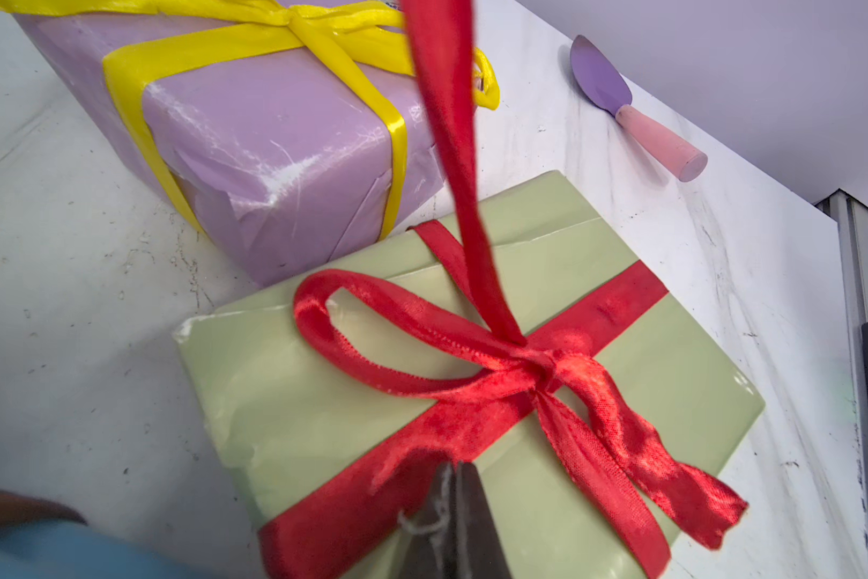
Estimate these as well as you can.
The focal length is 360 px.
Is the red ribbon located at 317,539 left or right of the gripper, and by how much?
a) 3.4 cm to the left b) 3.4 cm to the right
a) 3.4 cm to the left
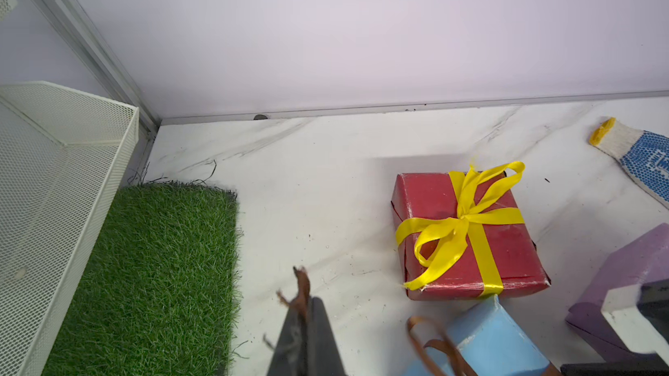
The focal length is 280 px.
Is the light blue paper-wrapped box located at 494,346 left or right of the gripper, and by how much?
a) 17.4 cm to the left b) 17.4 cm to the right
b) 17.4 cm to the right
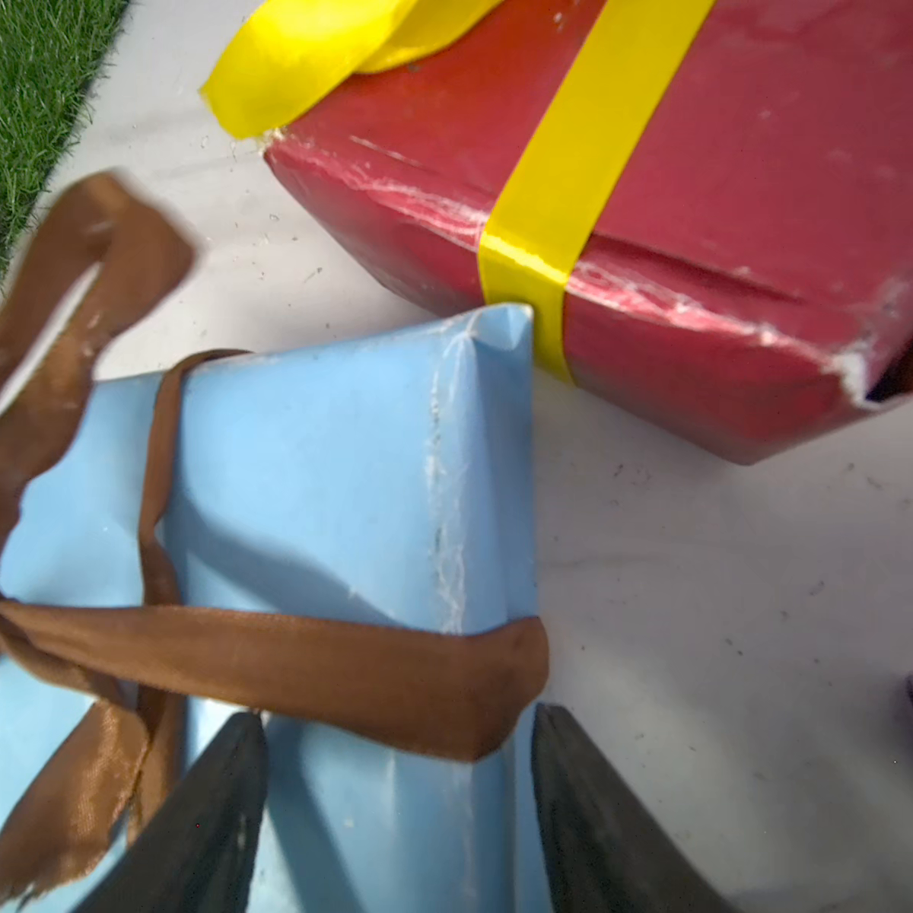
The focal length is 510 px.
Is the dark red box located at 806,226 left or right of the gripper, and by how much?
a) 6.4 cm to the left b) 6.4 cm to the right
b) 6.4 cm to the right
